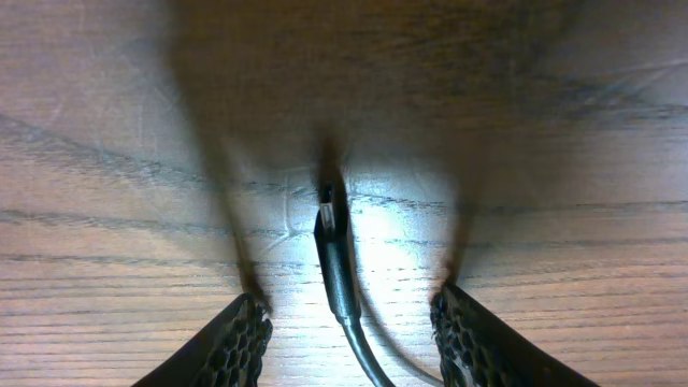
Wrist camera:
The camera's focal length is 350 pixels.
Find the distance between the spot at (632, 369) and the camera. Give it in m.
0.121 metres.
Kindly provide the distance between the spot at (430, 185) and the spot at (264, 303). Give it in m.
0.058 metres.
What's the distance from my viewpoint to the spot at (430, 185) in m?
0.072 metres.
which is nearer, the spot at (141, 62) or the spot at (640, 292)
The spot at (141, 62).
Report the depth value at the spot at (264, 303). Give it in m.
0.098 metres.
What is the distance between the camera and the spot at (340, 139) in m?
0.065 metres.
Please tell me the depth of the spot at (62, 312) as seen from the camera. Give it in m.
0.101 metres.
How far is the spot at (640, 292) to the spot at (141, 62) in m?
0.130 metres.
